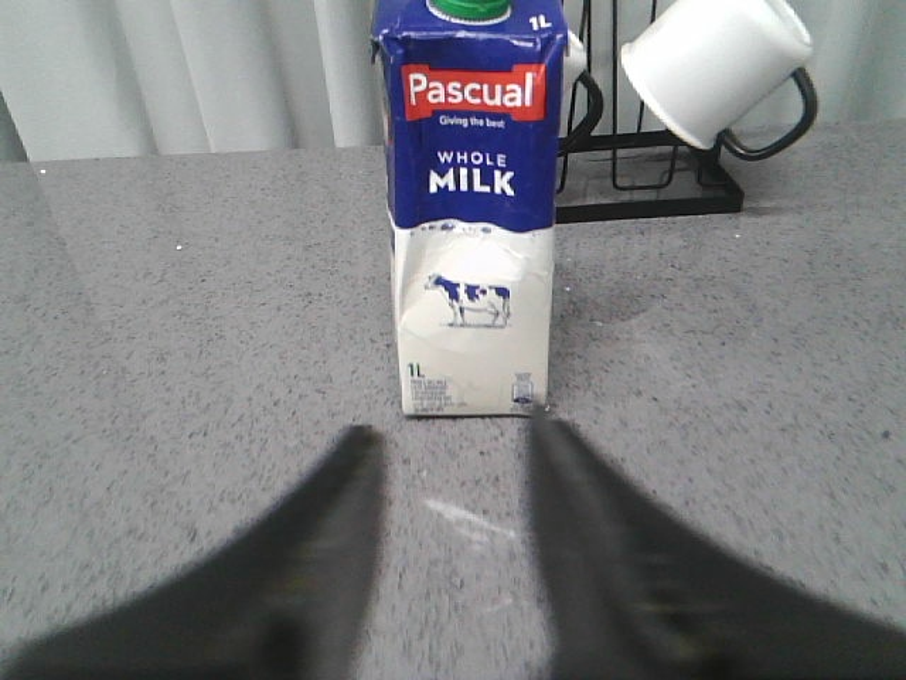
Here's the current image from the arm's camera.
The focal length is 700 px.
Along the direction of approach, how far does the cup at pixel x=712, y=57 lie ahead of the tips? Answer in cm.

36cm ahead.

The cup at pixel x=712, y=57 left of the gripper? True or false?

False

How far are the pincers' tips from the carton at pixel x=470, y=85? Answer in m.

About 0.19m straight-line.

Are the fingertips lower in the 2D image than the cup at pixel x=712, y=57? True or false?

True.

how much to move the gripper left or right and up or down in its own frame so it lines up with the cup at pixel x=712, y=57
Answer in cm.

Shift 17cm to the right and 7cm up.

